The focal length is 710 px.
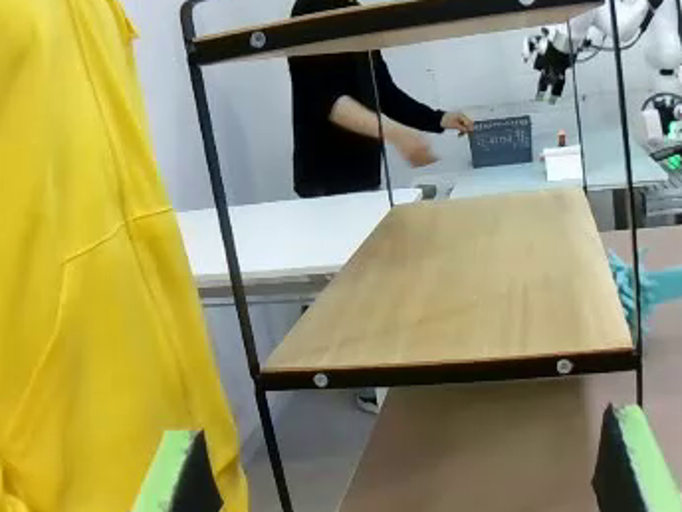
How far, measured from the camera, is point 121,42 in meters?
0.64

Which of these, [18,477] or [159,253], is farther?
[159,253]

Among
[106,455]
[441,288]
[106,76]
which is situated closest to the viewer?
[441,288]

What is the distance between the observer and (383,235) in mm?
623

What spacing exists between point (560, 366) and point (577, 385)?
317mm

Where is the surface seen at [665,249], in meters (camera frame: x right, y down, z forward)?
(0.456, -0.009, 0.937)

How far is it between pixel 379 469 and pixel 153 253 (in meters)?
0.27

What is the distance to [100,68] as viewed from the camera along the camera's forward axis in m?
0.58

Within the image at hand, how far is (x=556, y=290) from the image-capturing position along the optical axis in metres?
0.42

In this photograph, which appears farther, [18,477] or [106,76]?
[106,76]

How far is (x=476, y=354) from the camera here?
35.5 cm

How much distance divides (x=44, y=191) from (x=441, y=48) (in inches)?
124.75

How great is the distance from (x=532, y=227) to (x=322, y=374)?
0.28 meters

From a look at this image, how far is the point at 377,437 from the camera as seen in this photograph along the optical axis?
0.61m

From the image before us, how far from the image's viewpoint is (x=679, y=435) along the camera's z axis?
510 mm

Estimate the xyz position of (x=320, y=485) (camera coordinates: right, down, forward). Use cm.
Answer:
(-6.5, 68.7, 207.1)

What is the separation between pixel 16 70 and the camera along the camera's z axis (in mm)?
459

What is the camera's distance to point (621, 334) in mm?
341

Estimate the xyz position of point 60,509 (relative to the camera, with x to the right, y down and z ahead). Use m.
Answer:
(-0.210, 0.189, 0.486)

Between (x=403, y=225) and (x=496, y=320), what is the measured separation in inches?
10.08

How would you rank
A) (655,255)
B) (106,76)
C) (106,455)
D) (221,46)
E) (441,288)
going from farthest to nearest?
(655,255) → (106,76) → (106,455) → (441,288) → (221,46)

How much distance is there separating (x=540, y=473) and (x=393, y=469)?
117 millimetres
